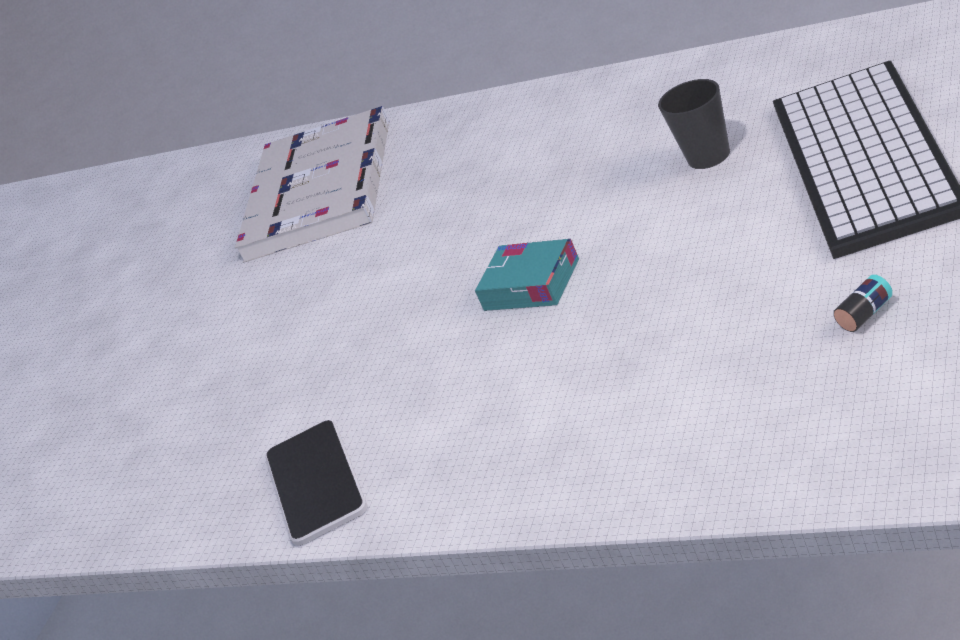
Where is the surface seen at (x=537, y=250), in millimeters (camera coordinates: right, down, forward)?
(58, -71, 1613)

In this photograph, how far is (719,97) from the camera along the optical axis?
163.6 cm

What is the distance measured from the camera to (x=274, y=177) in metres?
1.982

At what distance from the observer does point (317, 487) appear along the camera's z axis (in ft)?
4.819

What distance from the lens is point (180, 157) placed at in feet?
7.201

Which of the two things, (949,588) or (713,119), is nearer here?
(713,119)

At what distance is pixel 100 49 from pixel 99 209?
2.753 metres

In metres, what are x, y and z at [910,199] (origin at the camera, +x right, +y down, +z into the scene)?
(0.399, -0.112, 1.472)

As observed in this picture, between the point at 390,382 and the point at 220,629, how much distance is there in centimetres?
101.7

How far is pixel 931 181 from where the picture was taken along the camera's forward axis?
1477mm

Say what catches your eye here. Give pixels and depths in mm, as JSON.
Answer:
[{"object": "battery", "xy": [863, 303], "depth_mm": 1366}, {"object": "phone", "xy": [315, 482], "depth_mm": 1476}]

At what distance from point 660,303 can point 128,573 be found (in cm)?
56.3

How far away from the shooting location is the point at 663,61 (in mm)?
1896

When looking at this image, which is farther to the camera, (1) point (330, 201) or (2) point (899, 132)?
(1) point (330, 201)

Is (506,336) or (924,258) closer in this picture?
(924,258)

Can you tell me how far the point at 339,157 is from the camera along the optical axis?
1959 millimetres

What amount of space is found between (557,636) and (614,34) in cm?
177.0

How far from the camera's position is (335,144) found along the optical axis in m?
1.992
